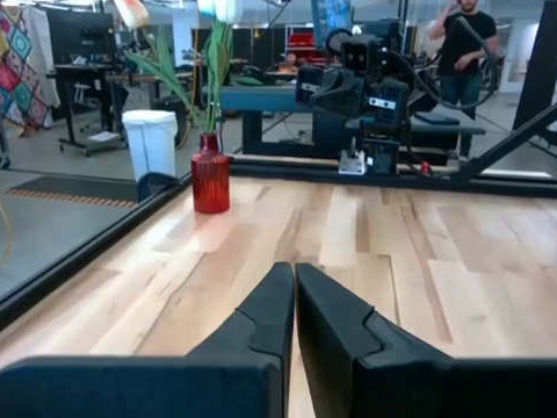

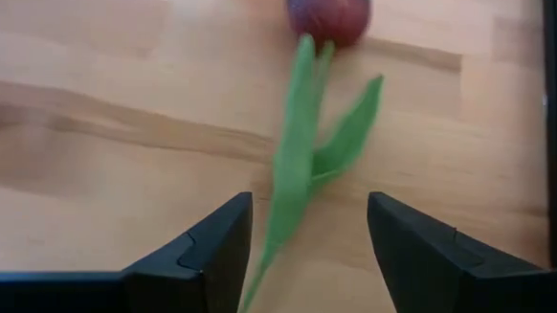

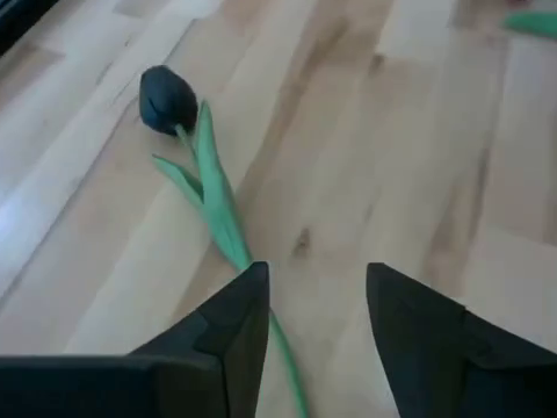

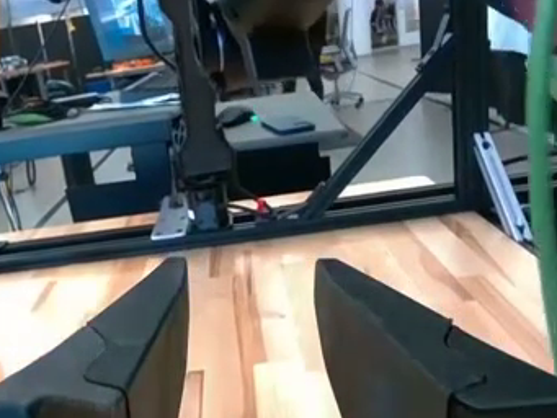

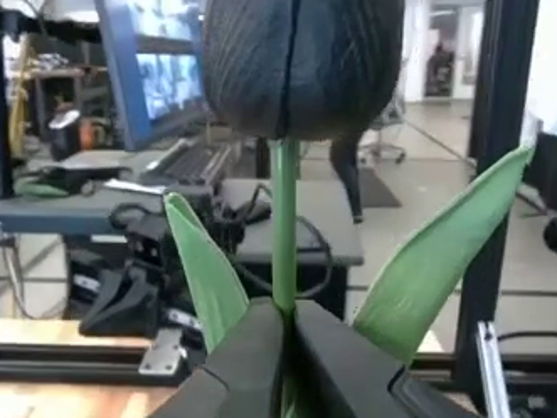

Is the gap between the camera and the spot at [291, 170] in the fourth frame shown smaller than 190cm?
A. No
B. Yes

B

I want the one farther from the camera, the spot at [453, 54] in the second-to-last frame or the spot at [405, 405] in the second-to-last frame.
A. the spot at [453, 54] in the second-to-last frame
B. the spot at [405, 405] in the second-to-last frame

A

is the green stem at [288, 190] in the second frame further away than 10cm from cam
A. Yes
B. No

A

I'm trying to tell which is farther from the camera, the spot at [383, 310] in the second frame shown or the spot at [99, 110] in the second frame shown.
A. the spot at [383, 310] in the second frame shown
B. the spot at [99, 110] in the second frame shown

B

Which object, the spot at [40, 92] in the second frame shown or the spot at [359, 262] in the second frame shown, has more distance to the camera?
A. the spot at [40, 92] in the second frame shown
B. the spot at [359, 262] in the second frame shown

A

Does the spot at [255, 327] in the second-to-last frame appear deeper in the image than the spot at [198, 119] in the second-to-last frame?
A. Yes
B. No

B

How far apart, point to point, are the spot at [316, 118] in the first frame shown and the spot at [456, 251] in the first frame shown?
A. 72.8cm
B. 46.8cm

A

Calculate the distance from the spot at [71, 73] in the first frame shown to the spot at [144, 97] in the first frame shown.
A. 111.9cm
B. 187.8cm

A

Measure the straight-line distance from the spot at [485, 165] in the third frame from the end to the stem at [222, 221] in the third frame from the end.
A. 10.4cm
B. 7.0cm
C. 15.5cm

C

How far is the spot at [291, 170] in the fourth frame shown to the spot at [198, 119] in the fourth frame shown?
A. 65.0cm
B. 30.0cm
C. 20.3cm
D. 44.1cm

D

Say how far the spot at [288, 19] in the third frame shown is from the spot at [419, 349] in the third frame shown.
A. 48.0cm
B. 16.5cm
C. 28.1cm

C

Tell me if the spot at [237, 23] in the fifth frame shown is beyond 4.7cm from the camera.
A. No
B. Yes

B

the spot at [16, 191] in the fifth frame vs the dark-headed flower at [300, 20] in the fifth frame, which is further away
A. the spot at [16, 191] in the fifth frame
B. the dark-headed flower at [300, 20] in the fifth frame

A

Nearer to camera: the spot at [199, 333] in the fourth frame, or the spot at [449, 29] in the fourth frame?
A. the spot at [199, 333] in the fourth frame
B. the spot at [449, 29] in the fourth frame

A

